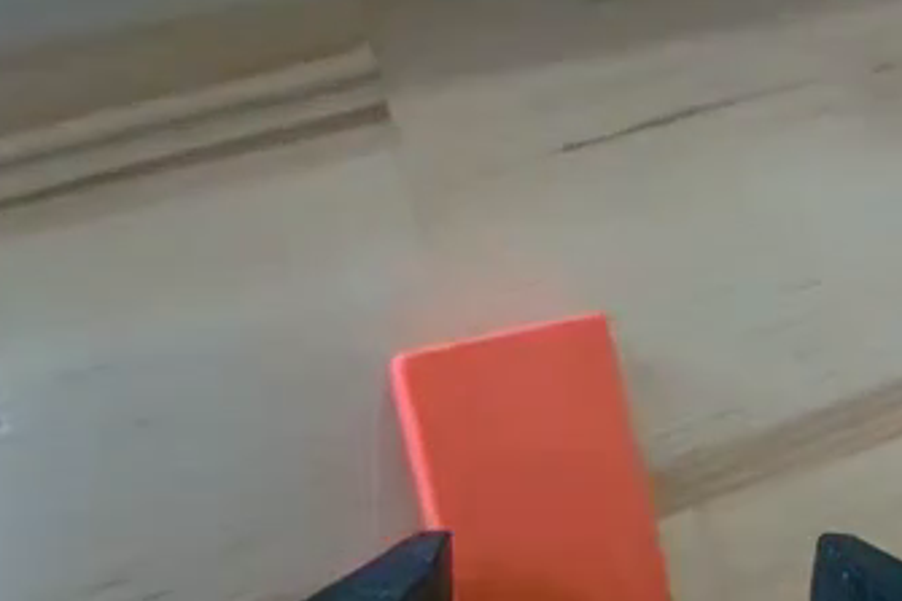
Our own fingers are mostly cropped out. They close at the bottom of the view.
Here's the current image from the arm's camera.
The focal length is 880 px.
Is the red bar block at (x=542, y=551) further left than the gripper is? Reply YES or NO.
YES.

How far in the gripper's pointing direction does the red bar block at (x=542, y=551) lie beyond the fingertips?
0.8 cm.

